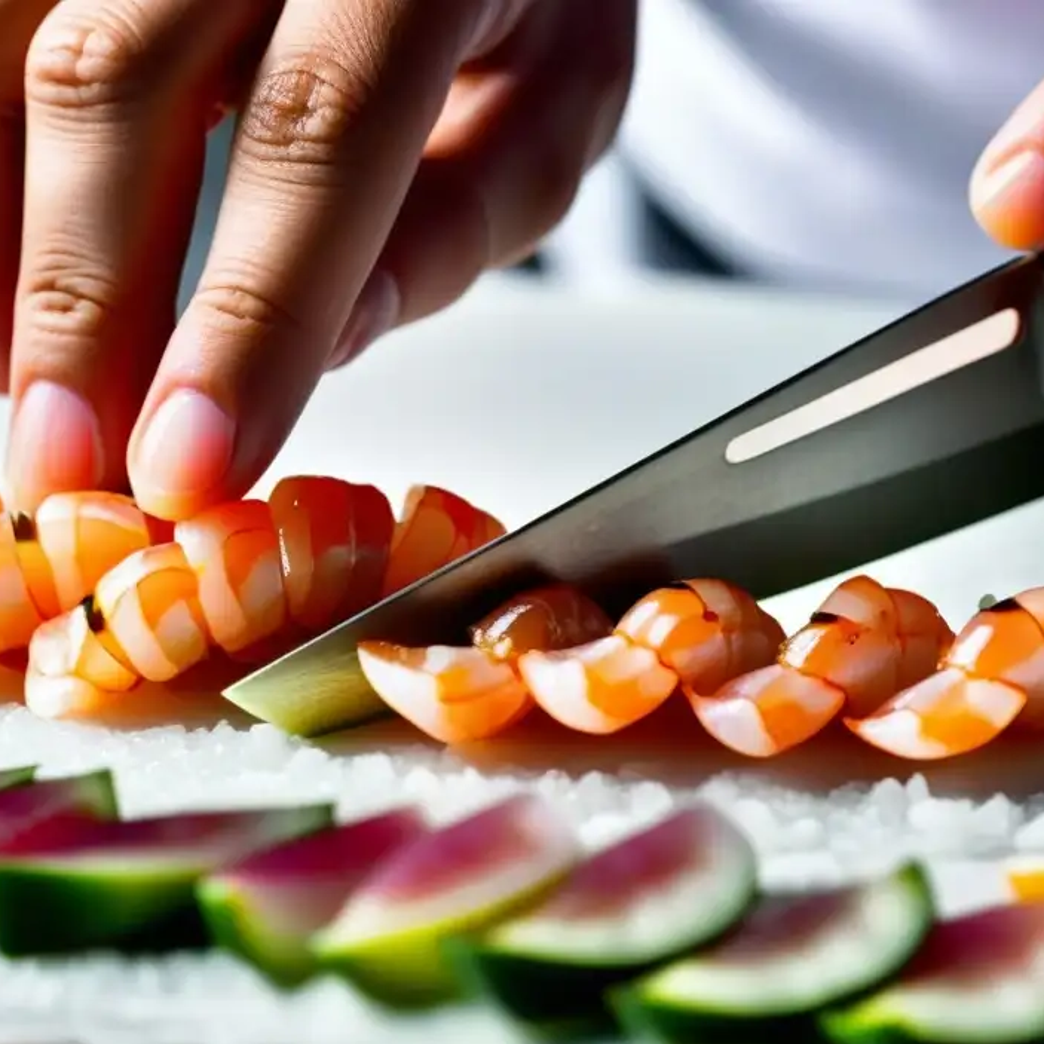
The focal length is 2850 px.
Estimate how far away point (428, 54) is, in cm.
40.2
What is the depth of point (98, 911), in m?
0.33
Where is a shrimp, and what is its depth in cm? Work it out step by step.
Position in the image: (245, 585)
Edge pixels: (25, 673), (468, 504)
Size in the image = √((468 − 25)² + (673 − 504)²) = 474 px
Physical size ≈ 6.5 cm
Depth = focal length × physical size ÷ size in the image = 2850 × 6.5 ÷ 474 = 39.1 cm
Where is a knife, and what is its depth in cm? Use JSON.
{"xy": [787, 471], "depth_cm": 39.1}
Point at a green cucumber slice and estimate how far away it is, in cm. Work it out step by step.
Position in the image: (778, 976)
Edge pixels: (654, 1040), (931, 897)
Size in the image = √((931 − 654)² + (1040 − 897)²) = 312 px
Physical size ≈ 3.4 cm
Depth = focal length × physical size ÷ size in the image = 2850 × 3.4 ÷ 312 = 31.1 cm
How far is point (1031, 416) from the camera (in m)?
0.40
